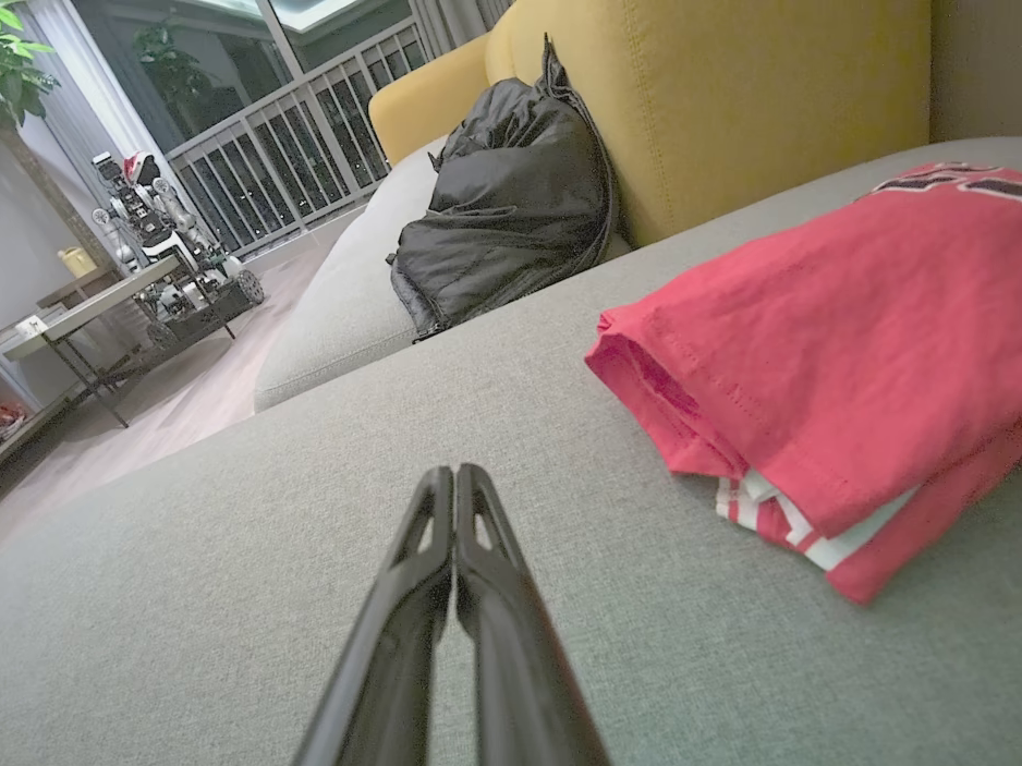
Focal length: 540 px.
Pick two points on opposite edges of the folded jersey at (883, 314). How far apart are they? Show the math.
Actual size ≈ 12.7 cm
Edge pixels: (832, 211), (976, 501)
Size in pixels = sqrt((976 - 832)^2 + (501 - 211)^2) = 324 px
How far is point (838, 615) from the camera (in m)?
0.174
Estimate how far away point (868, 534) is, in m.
0.175
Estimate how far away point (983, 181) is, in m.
0.207
